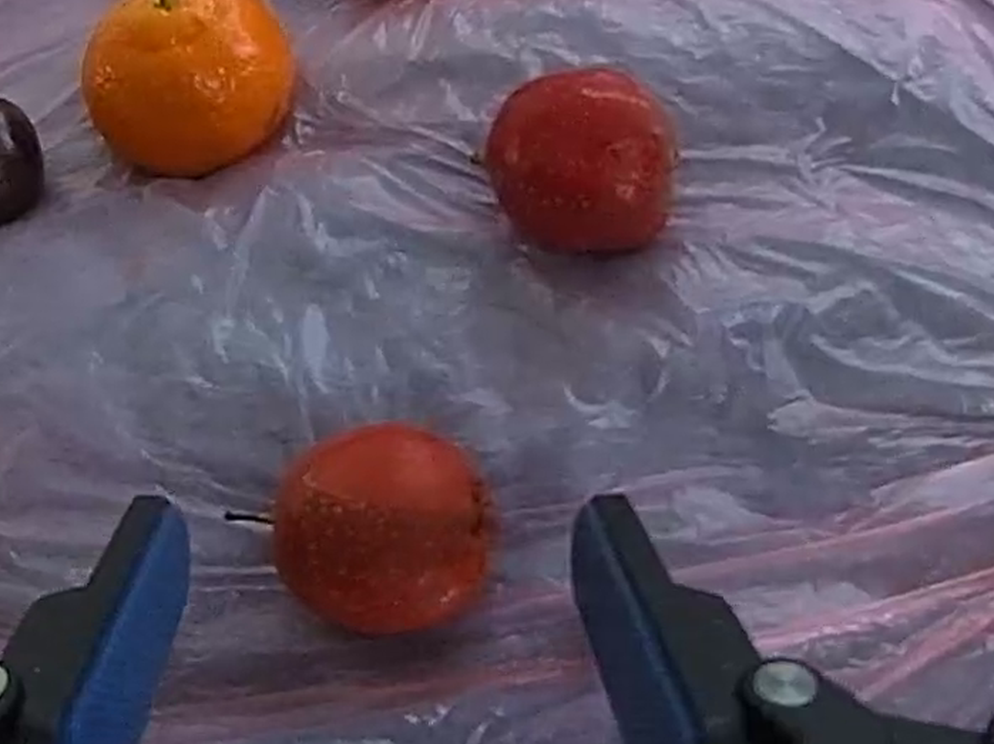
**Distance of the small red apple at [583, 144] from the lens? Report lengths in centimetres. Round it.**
15 centimetres.

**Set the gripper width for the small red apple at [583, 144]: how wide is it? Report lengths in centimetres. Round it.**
3 centimetres.

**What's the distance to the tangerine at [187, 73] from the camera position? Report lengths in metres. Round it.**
0.17 metres.

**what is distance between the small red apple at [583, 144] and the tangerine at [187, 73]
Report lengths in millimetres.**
79 millimetres.

